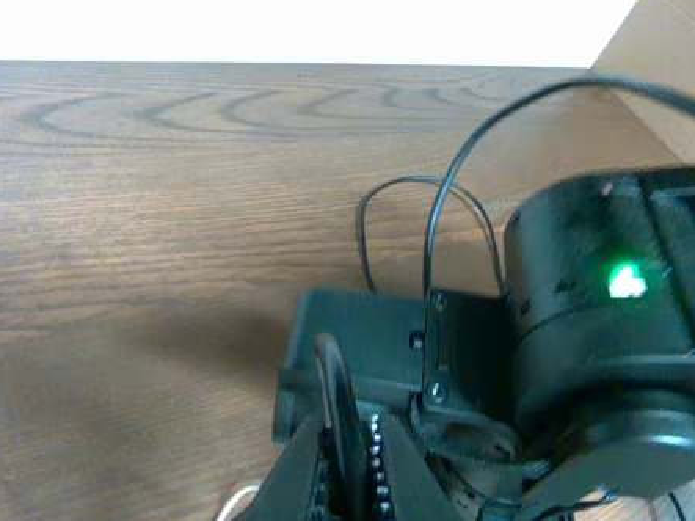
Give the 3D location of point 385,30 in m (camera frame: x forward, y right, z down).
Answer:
(0.744, 0.055, -0.336)

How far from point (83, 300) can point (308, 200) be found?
249mm

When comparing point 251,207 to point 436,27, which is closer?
point 251,207

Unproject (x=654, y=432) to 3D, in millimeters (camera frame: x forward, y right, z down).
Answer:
(121, 74, 41)

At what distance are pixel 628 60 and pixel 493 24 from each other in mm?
323

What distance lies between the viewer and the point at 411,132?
70.3 cm

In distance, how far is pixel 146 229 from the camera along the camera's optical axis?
1.567 feet

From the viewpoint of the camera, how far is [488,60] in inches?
35.00

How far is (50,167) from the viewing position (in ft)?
1.599

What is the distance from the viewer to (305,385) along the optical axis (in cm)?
17.6

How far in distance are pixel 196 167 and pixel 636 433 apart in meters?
0.502

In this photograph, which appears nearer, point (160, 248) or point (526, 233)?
point (526, 233)

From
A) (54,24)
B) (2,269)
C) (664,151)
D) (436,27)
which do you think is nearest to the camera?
(2,269)

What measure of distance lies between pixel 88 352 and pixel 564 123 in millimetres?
791

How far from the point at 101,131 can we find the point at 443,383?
0.500 meters

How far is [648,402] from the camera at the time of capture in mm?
123

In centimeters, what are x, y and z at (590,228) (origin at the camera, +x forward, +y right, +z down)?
(13.5, 6.5, -0.9)

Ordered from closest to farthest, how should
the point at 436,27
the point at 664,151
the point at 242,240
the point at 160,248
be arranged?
the point at 160,248, the point at 242,240, the point at 436,27, the point at 664,151

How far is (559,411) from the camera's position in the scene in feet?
0.459

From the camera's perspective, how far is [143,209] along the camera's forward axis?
0.492 meters

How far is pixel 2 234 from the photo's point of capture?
431 mm

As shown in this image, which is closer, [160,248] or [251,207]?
[160,248]

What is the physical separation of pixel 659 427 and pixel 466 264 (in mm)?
464
